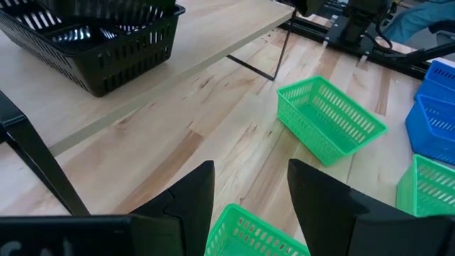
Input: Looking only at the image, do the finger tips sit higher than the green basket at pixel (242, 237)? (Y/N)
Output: Y.
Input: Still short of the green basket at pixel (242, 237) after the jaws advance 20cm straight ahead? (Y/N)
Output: N
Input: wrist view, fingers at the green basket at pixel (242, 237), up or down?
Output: Go down to aim at the green basket at pixel (242, 237).
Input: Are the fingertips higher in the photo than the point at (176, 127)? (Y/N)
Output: N.
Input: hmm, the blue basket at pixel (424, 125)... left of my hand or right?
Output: The answer is right.
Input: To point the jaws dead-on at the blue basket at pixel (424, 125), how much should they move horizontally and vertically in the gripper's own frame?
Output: To line the gripper up with the blue basket at pixel (424, 125) in its own frame, it should move 32.5cm to the right and 7.1cm down.
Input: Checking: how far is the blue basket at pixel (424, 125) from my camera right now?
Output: The depth is 39.4cm.
